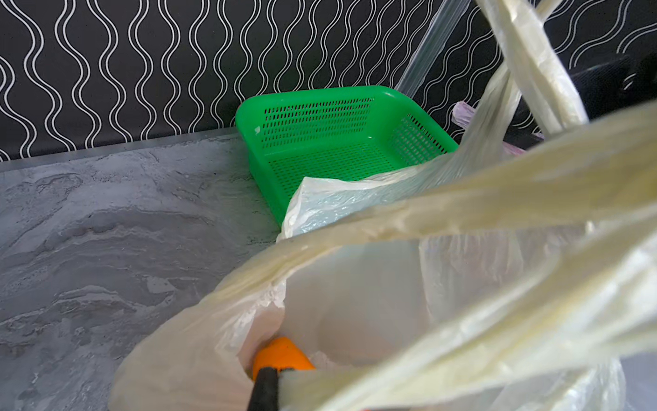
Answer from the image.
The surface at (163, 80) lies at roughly 0.456 meters from the camera.
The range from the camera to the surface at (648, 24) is 0.536 meters.
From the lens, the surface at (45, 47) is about 0.336 meters away.
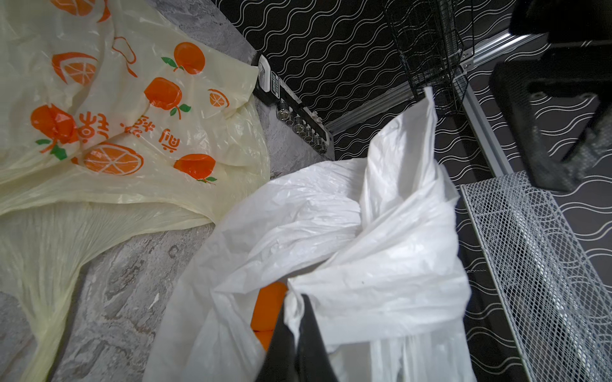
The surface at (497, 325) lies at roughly 0.420 meters from the camera.
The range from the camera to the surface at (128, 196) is 0.221 meters.
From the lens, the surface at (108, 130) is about 0.231 meters away.
